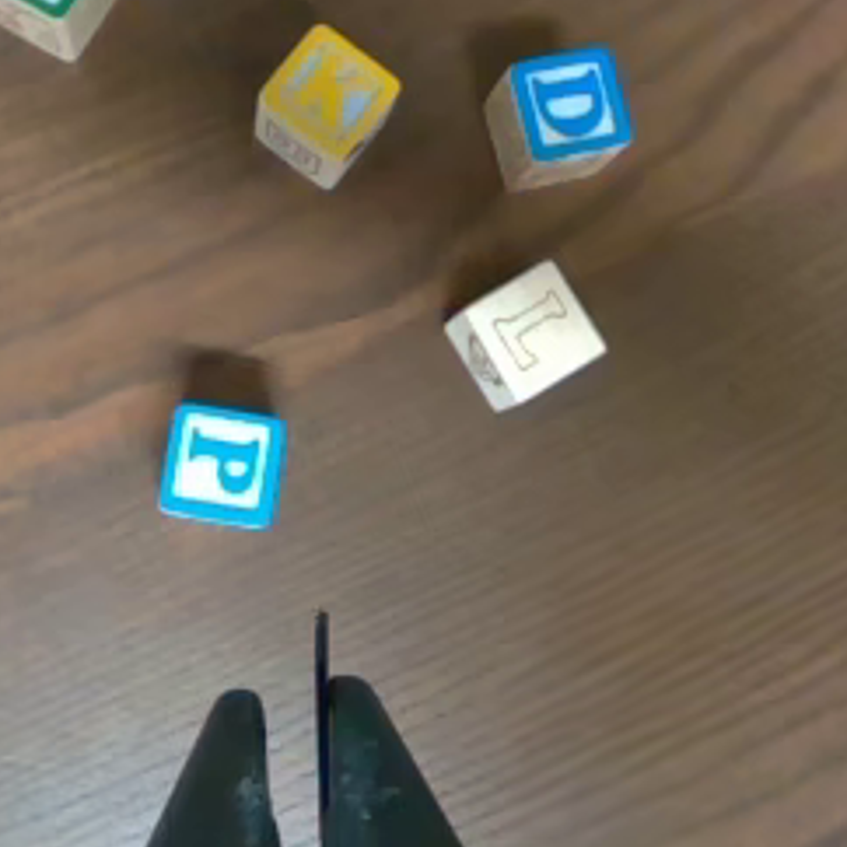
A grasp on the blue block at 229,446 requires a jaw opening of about 3.0 centimetres.
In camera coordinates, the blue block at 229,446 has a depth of 30.8 centimetres.
